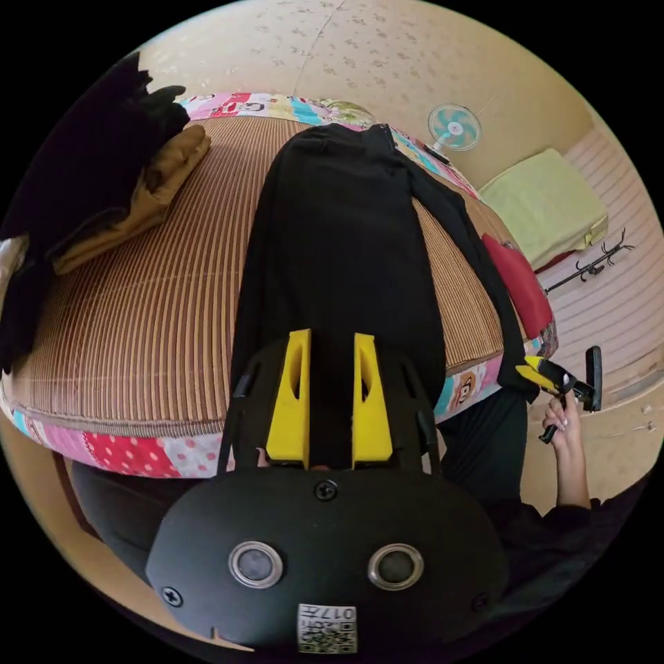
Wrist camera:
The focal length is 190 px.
**How far is the point at x=429, y=223 from where the picture was taken? Round it. Reply in plain English.**
38 cm or so.

**Range to the point at x=241, y=264? Round it. Reply in plain English.**
Roughly 19 cm from the viewpoint.

**Give the depth of the point at x=476, y=386 relative to the camera. Round it. Reply in plain English.**
Close to 31 cm.

**Depth of the point at x=171, y=253 from the viewer? Round it. Reply in plain English.**
Approximately 17 cm.

